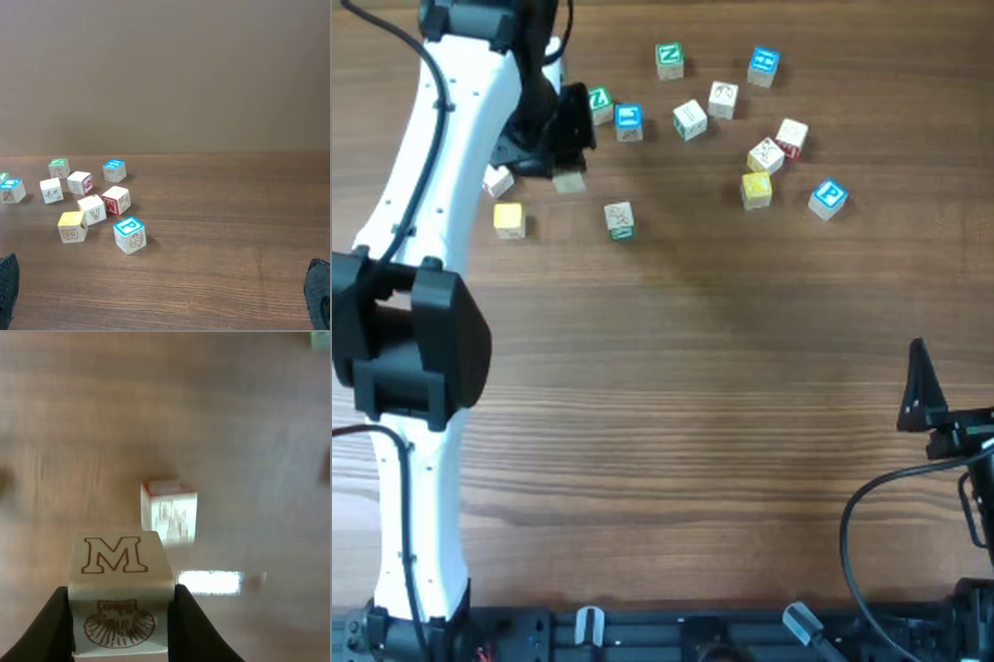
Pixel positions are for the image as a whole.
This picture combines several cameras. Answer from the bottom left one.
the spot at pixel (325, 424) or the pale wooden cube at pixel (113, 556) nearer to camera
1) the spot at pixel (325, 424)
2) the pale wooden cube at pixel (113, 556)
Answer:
2)
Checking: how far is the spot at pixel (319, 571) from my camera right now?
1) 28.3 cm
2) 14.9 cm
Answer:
1)
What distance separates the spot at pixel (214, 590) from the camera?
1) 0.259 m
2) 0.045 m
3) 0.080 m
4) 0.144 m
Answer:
1)
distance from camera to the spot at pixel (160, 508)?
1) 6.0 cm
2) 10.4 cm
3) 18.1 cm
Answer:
3)
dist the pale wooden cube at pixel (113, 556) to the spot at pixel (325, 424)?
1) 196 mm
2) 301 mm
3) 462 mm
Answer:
1)
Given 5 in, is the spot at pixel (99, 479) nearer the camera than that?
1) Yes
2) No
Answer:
2)
